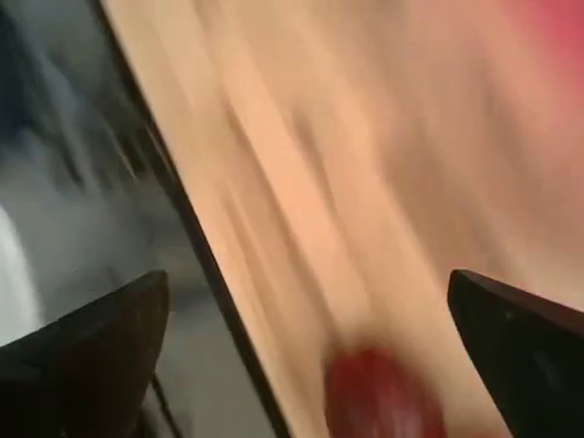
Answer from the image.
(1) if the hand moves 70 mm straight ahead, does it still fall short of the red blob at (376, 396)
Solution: yes
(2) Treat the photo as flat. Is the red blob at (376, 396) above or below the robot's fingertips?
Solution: below
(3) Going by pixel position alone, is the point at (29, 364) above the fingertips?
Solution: no
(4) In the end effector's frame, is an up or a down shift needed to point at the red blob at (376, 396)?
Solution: down
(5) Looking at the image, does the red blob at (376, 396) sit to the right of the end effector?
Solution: yes
